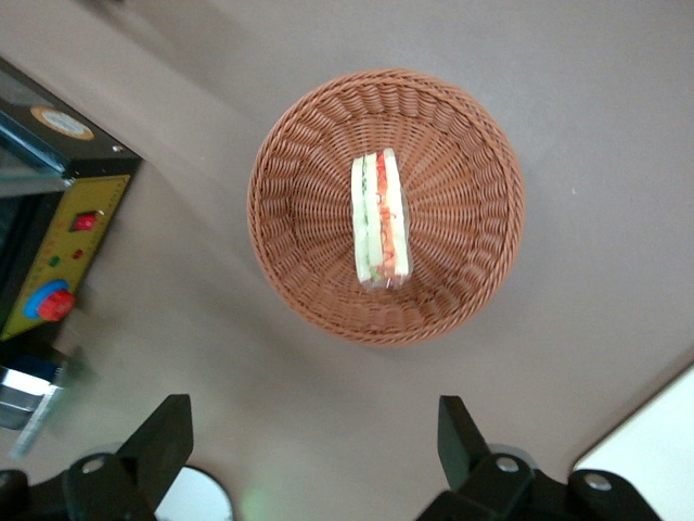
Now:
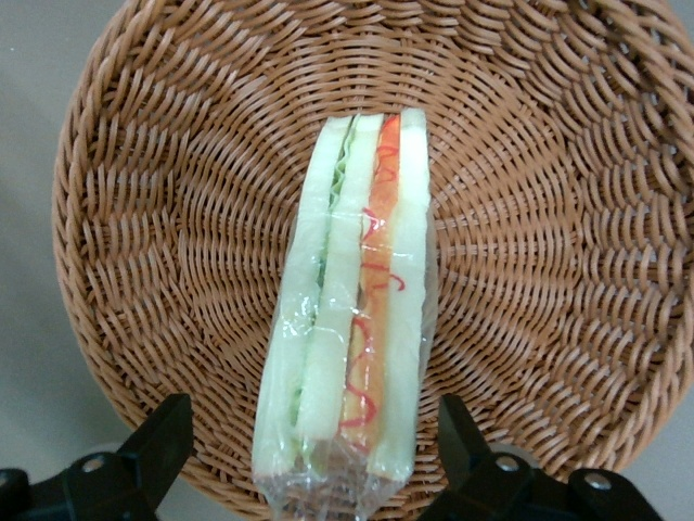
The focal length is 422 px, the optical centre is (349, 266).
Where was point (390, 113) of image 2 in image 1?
[379, 151]
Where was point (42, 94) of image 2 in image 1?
[219, 175]
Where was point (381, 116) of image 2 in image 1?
[375, 153]
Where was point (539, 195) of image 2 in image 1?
[451, 170]
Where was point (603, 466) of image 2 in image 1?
[497, 276]
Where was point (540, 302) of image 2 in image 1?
[464, 217]
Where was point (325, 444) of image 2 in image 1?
[379, 266]
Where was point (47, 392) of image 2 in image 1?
[239, 321]
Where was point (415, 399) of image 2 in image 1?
[405, 250]
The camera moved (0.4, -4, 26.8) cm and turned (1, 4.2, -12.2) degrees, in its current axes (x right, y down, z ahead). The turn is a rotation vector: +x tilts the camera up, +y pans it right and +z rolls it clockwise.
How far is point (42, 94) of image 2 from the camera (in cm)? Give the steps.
Same point in image 1: (219, 175)
Lens distortion: small
Without the rotation = (219, 175) rotated by (-1, -4.2, 12.2) degrees = (207, 151)
Parallax in x = 207 - 42 = 165 px
Pixels from centre = 207 - 349 = -142 px
Depth = (focal length * move right - pixels from centre * move ahead) / parallax = (422 * 0.4 - (-142) * 26.8) / 165 = (168.8 - (-3805.6)) / 165 = 3974.4 / 165 = 24.1 cm
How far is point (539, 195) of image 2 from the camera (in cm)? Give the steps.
Same point in image 1: (451, 170)
Lens distortion: small
Without the rotation = (451, 170) rotated by (-1, -4.2, 12.2) degrees = (435, 199)
Parallax in x = 435 - 539 = -104 px
Pixels from centre = 435 - 349 = 86 px
Depth = (focal length * move right - pixels from centre * move ahead) / parallax = (422 * 0.4 - 86 * 26.8) / (-104) = (168.8 - 2304.8) / (-104) = -2136 / (-104) = 20.5 cm
